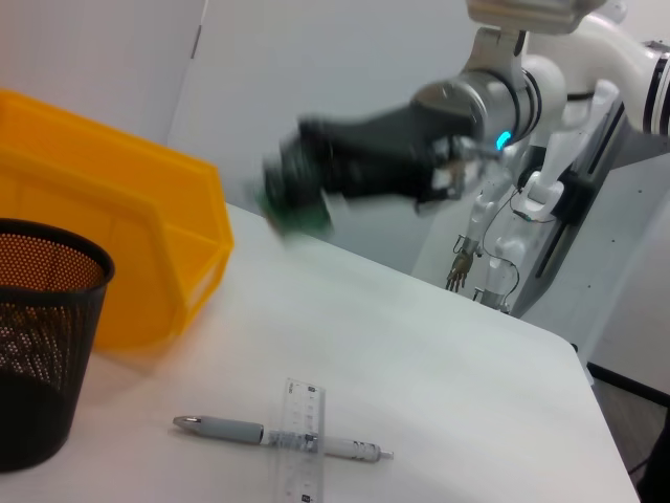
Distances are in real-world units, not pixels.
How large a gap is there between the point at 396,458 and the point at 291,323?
0.178 metres

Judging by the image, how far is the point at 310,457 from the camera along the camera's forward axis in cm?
40.7

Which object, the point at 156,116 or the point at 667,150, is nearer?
the point at 156,116

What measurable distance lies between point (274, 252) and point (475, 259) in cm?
179.5

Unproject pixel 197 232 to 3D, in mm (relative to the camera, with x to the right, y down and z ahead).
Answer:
(-109, -19, 534)

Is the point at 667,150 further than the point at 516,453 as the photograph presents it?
Yes

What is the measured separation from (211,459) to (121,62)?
18.69 inches

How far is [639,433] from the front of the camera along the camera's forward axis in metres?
2.480

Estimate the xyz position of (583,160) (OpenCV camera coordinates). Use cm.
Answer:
(77.2, -28.2, 194.2)

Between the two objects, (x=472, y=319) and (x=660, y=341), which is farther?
(x=660, y=341)

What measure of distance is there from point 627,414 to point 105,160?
2.617 m

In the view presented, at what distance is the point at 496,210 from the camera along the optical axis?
89.17 inches

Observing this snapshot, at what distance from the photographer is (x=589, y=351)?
204.3 cm

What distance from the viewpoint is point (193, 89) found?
86.5 centimetres

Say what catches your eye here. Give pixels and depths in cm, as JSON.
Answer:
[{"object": "pen holder", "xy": [42, 335], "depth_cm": 29.8}, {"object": "trash can", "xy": [127, 232], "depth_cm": 40.4}]

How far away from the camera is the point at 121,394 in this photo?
1.337 feet

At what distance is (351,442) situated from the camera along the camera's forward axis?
0.429 m

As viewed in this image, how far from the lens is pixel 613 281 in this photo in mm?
1959
